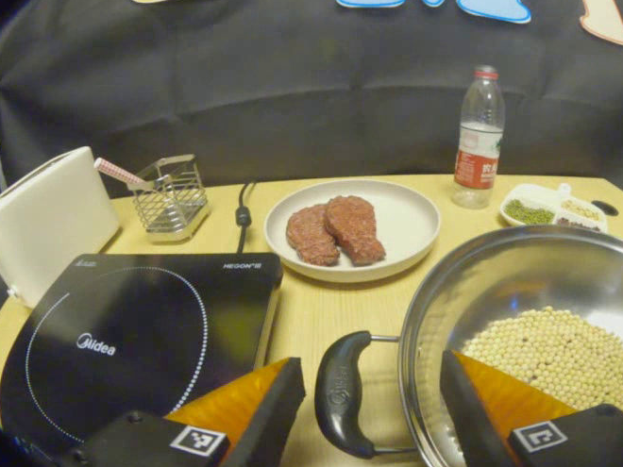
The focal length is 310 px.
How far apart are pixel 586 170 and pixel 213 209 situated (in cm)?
78.7

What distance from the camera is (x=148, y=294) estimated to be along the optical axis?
0.247 meters

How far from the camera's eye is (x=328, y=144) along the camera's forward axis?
0.527 metres

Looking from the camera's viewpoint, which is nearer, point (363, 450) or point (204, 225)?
point (363, 450)

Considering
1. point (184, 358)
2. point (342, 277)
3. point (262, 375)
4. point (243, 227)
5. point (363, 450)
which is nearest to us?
point (363, 450)

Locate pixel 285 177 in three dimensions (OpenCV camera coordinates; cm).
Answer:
(-5.2, -12.1, 57.2)

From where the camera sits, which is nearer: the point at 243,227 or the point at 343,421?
the point at 343,421

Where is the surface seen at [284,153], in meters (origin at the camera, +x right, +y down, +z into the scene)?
(-0.054, -0.169, 0.544)

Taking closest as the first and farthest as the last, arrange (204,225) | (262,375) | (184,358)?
(262,375)
(184,358)
(204,225)

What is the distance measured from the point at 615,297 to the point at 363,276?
260 millimetres

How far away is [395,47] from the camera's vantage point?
0.406m

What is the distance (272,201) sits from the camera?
19.73 inches

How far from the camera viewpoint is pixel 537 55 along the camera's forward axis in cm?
34.1

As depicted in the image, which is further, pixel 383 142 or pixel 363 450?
pixel 383 142

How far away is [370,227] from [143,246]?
0.357m

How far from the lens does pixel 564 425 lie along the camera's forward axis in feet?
0.159

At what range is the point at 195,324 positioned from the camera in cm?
21.4

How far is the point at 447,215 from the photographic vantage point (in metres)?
0.401

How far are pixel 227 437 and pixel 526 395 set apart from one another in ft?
0.363

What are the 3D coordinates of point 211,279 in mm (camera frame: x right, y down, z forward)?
(-91, 47, 260)

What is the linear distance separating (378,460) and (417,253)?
0.734 ft

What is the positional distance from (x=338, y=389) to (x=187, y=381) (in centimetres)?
11.1

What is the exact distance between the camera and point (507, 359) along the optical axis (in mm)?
179
